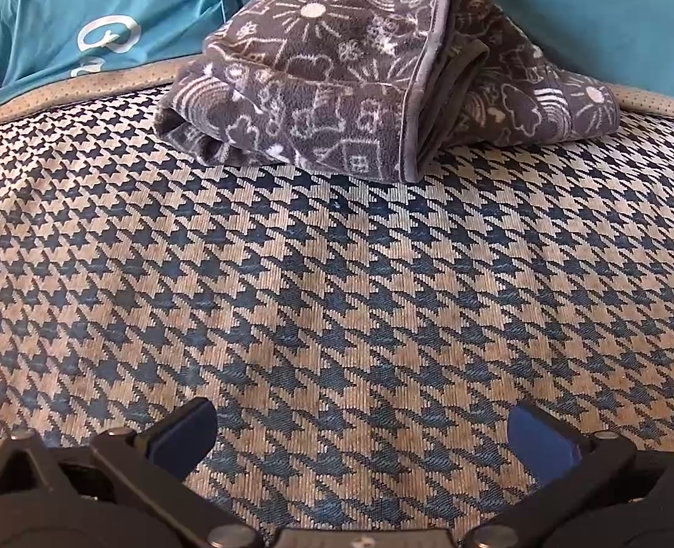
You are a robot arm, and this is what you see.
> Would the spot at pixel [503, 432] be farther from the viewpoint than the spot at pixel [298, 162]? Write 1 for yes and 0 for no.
0
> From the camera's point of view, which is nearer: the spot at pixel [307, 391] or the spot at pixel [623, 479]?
spot at pixel [623, 479]
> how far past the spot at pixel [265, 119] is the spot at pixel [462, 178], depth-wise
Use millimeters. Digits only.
43
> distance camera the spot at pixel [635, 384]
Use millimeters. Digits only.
208
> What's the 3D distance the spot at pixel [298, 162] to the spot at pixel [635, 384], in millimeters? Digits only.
233
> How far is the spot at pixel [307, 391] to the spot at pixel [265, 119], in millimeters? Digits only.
155
